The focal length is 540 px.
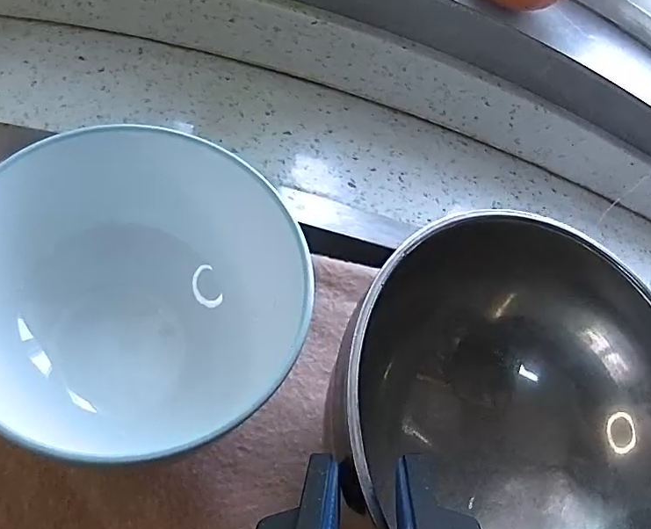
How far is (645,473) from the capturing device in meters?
0.162

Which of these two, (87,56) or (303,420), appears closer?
(303,420)

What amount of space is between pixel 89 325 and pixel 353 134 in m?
0.212

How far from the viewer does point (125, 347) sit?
167mm

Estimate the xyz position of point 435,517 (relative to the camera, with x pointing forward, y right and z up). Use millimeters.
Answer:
(89, 20, -46)

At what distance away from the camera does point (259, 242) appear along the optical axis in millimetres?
166

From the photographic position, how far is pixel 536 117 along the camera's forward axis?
1.094 feet

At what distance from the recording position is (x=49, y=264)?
0.520ft

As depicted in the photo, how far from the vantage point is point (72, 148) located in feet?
0.522

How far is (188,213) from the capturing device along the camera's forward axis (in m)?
0.173

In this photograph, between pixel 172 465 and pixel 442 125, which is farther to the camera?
pixel 442 125

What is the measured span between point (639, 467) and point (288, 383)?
0.136m

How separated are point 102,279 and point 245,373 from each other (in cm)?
6.1

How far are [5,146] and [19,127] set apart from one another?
0.014 meters

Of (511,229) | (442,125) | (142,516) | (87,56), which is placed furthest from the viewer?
(442,125)

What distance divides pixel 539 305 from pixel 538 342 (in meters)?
0.014

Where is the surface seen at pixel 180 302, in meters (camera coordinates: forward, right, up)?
(0.170, -0.047, -0.012)

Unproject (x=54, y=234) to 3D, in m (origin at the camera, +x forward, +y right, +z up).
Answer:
(0.159, -0.088, 0.012)

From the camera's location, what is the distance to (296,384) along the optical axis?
0.640ft

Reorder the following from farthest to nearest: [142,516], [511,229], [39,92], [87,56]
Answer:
[87,56]
[39,92]
[511,229]
[142,516]

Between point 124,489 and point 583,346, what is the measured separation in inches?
6.75

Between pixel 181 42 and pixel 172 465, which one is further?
pixel 181 42

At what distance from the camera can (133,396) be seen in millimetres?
164
